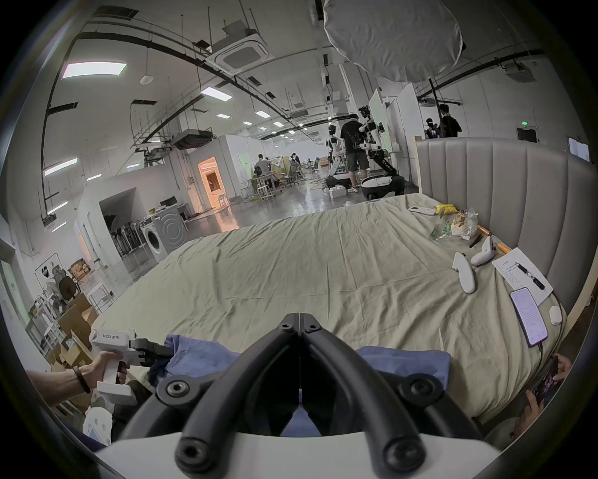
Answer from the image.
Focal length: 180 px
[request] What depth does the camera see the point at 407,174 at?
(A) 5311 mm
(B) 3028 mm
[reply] B
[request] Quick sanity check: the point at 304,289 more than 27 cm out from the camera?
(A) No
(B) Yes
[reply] B
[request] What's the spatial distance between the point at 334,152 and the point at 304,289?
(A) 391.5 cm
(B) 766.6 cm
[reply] A
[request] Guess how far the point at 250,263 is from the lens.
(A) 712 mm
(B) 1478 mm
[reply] A
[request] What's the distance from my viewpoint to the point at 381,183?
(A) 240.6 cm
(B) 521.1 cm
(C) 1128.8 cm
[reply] A
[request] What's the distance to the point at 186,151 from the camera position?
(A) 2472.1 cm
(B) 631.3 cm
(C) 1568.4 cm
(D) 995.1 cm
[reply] B
